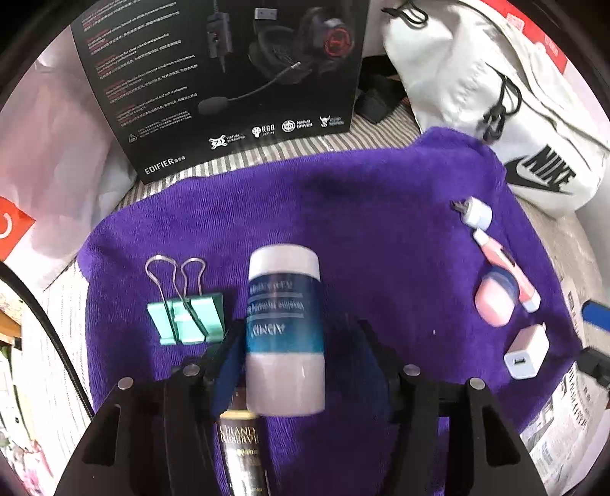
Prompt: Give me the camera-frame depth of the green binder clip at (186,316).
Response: 0.111 m

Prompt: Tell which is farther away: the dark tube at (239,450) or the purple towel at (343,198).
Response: the purple towel

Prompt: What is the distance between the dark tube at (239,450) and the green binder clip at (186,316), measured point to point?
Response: 0.076 m

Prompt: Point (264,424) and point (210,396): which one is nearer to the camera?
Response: point (210,396)

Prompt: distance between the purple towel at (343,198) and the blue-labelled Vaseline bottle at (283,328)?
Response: 0.102 m

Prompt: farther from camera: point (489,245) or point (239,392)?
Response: point (489,245)

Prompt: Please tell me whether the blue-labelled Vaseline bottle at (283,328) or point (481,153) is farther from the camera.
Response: point (481,153)

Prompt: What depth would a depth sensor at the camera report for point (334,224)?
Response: 0.153 m

